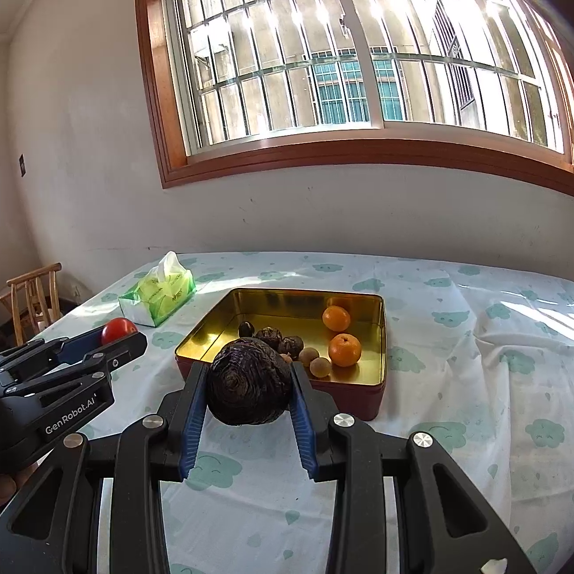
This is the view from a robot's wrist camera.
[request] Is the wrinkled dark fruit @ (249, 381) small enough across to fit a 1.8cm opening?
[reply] No
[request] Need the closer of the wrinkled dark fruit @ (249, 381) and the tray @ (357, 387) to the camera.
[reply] wrinkled dark fruit
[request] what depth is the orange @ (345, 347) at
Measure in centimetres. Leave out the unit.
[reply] 29.8
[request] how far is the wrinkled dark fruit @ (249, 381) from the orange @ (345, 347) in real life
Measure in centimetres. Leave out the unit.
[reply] 22.7
